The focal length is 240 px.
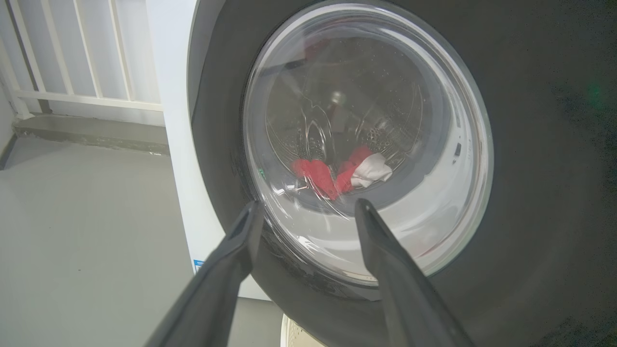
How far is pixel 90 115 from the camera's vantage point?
112.8 centimetres

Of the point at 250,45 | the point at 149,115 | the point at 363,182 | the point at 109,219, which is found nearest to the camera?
the point at 250,45

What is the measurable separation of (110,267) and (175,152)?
49.3 centimetres

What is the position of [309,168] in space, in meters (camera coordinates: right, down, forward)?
(0.003, 0.001, 0.480)

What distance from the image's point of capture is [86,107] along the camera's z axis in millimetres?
1107

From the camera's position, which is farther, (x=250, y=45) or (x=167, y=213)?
(x=167, y=213)

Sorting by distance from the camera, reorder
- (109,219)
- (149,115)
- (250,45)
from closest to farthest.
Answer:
1. (250,45)
2. (109,219)
3. (149,115)

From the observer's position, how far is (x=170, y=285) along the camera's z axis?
0.600m

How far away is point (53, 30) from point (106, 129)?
1.497 ft

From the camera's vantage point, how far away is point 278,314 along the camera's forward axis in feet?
1.804

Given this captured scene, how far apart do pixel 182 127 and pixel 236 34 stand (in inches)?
7.12

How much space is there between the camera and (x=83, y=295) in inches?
21.70

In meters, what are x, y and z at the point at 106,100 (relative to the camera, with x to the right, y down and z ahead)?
(-0.917, -0.307, 1.030)

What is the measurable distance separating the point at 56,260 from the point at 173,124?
0.652 metres

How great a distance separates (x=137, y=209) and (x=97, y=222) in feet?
0.407

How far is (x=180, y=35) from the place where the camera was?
324 mm

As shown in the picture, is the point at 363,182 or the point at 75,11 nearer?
the point at 363,182

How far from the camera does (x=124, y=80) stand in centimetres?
98.4

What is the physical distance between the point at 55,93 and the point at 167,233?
94.2cm

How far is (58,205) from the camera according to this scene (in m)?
0.847

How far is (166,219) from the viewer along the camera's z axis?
82.8cm

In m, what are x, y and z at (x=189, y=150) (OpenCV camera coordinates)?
(-0.208, -0.030, 0.406)
